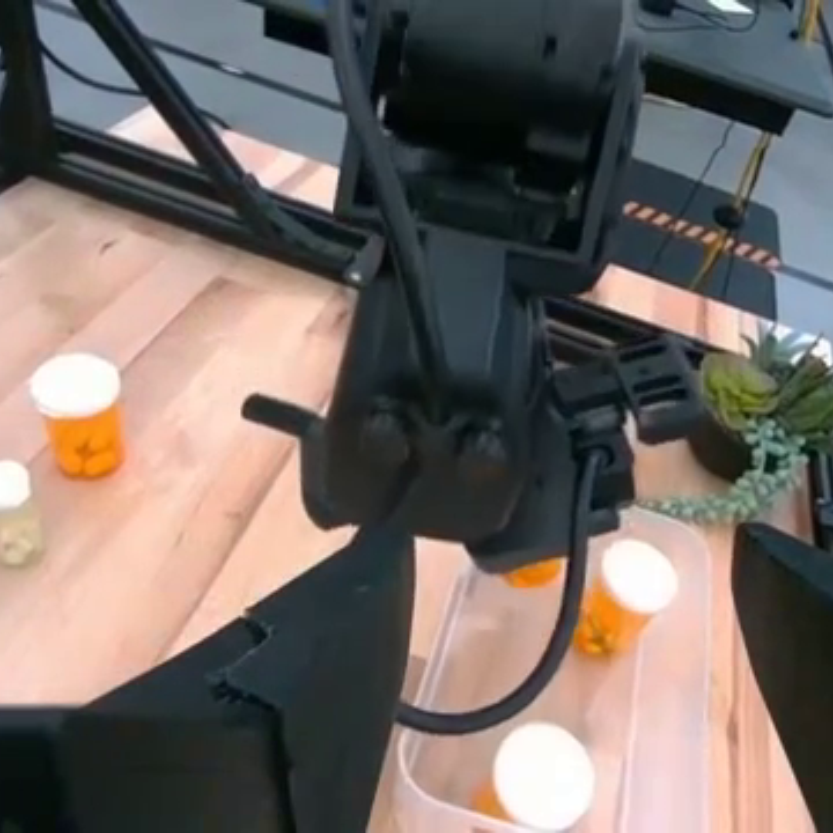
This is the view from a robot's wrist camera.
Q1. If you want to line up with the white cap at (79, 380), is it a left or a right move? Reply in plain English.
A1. From the hand's current position, the white cap at (79, 380) is to the left.

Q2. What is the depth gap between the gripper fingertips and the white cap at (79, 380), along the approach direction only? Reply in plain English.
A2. Moving straight along its axis, the tool tip reaches the level of the white cap at (79, 380) after 313 millimeters.

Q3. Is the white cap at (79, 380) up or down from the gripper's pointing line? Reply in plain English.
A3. In the end effector's frame, pointing straight at the white cap at (79, 380) requires the gripper to move down.

